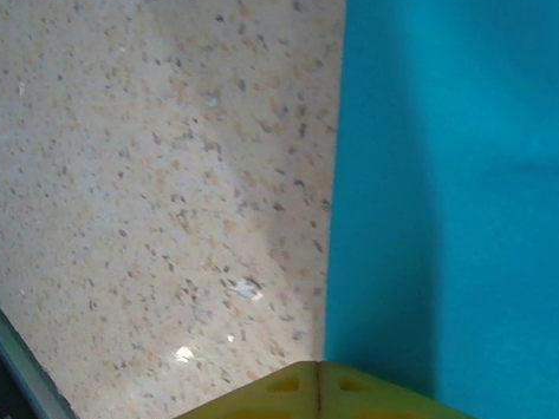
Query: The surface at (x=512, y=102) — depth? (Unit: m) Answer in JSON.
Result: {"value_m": 0.064}
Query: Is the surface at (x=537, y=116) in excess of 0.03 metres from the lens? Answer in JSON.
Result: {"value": true}
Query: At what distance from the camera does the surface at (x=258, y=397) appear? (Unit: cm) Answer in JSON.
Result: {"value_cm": 7.6}
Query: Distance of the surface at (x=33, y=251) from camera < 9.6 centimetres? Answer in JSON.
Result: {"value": false}
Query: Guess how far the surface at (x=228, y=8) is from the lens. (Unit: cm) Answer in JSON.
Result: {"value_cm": 10.5}
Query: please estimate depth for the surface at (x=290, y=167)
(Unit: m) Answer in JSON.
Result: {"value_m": 0.099}
